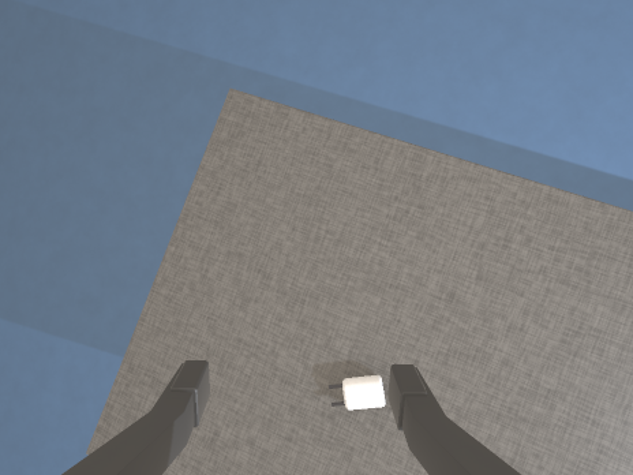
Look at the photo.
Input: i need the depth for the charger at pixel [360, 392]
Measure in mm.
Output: Its depth is about 427 mm.
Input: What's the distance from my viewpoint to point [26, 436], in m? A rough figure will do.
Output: Roughly 1.29 m.
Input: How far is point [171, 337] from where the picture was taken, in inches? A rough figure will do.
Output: It's 19 in away.
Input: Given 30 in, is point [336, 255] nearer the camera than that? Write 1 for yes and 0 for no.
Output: 1
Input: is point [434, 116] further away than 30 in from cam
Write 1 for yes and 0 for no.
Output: 1
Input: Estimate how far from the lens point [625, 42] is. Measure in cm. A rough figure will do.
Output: Looks like 114 cm.
